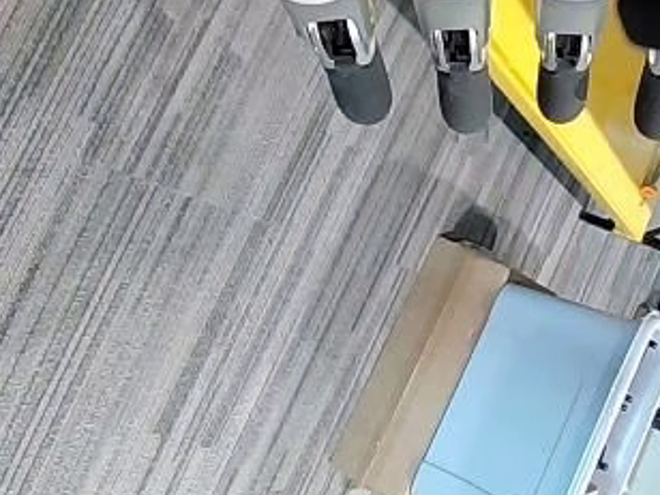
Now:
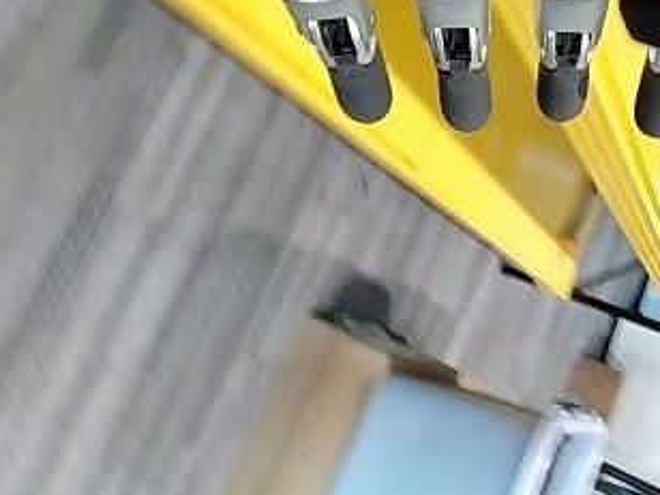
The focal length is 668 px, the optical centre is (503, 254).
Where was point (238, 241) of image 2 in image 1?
[399, 168]
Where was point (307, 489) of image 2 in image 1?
[441, 371]
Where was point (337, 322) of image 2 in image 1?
[461, 243]
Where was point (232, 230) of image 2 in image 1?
[396, 157]
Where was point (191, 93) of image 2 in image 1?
[383, 44]
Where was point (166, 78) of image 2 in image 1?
hidden
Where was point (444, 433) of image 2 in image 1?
[556, 328]
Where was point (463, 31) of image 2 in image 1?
on the gripper
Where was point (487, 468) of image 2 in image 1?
[592, 354]
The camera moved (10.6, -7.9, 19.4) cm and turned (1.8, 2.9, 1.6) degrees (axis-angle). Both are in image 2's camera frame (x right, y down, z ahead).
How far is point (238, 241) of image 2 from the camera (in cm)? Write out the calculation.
Same point in image 1: (399, 168)
Lens distortion: small
Without the rotation = (399, 168) rotated by (-1.8, -2.9, -1.6) degrees = (362, 192)
Parallax in x = 362 - 238 = 124 px
Pixels from centre = 362 - 503 = -141 px
Depth = (focal length * move right - pixels from centre * move ahead) / parallax = (668 * 10.6 - (-141) * 19.4) / 124 = (7080.8 - (-2735.4)) / 124 = 9816.2 / 124 = 79.2 cm
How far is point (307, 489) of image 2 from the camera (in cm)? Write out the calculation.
Same point in image 1: (441, 371)
Lens distortion: small
Without the rotation = (441, 371) rotated by (-1.8, -2.9, -1.6) degrees = (410, 396)
Parallax in x = 410 - 307 = 103 px
Pixels from centre = 410 - 503 = -93 px
Depth = (focal length * move right - pixels from centre * move ahead) / parallax = (668 * 10.6 - (-93) * 19.4) / 103 = (7080.8 - (-1804.2)) / 103 = 8885 / 103 = 86.3 cm
